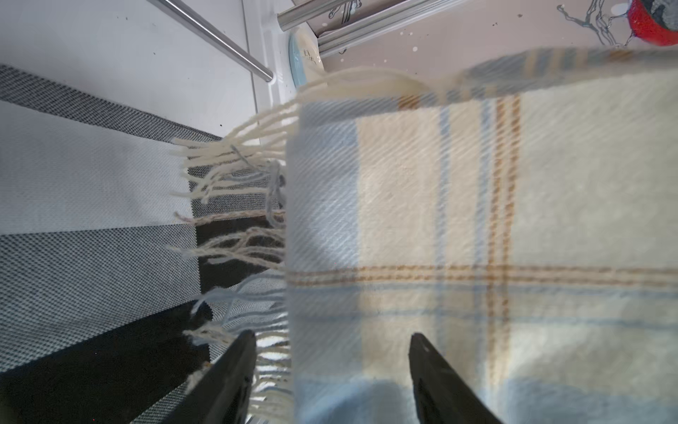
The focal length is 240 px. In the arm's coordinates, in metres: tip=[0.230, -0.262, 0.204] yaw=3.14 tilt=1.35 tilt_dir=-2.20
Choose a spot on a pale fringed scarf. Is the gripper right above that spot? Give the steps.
Pale fringed scarf: pixel (476, 198)
Spot straight below the gripper: (73, 337)
Offset right in the picture ≈ 0.000 m
Offset up in the picture ≈ 0.048 m
Picture right, in the arm's axes = (cos(yaw), sin(yaw)) = (cos(3.14), sin(3.14)) = (-1.000, 0.002)
Picture up, in the arm's axes = (-sin(yaw), cos(yaw)) = (-0.002, -1.000)
Move = offset right × picture right + offset up × picture up = 0.000 × (-1.000, 0.002) + 0.048 × (-0.002, -1.000) = (0.000, -0.048) m
Goal = tip + move = (0.230, -0.262) + (0.000, -0.048) = (0.230, -0.310) m
Length of the move = √(0.000² + (-0.048)²) = 0.048 m
Lined up (within 0.02 m)? 0.048 ≥ 0.02, so no
